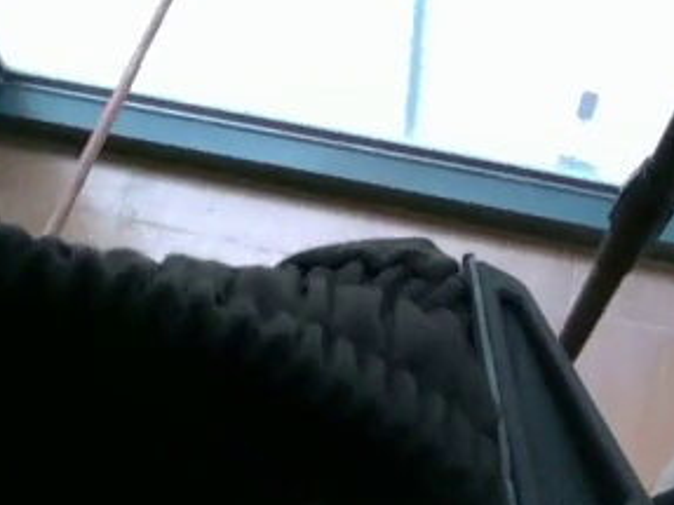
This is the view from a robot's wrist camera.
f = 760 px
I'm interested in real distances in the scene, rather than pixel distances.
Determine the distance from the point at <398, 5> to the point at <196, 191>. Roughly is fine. The 3D distance between the point at <398, 5> and the point at <196, 191> comes to 50 cm.
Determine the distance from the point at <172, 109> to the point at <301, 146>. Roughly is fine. The 3D distance between the point at <172, 109> and the point at <301, 146> comes to 26 cm.
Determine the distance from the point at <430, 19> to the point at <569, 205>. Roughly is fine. The 3D distance between the point at <430, 19> and the point at <569, 205> comes to 41 cm.
